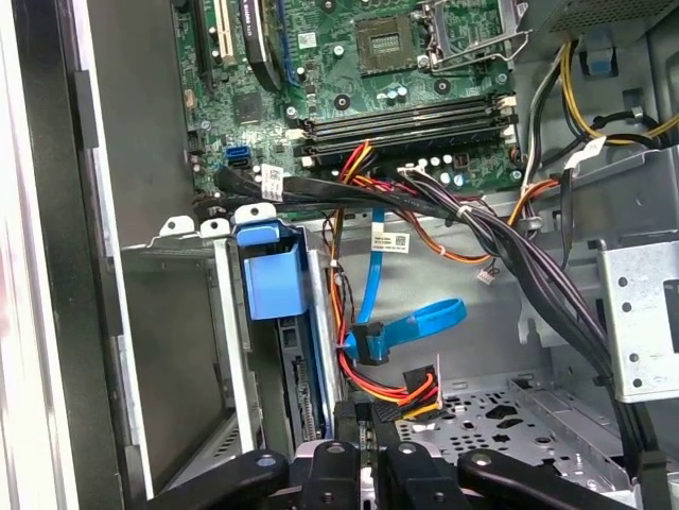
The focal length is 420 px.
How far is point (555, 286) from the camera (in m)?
0.22
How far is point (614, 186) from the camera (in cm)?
20.3
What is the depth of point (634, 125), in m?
0.31
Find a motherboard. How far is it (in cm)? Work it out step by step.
Pixel: (291, 82)
Edge pixels: (184, 96), (511, 96)
Span in the image = 511 - 184 = 327 px
Actual span ≈ 24.1 cm
Distance from the camera = focal length * actual span / span in the image = 420 * 24.1 / 327 = 31.0 cm
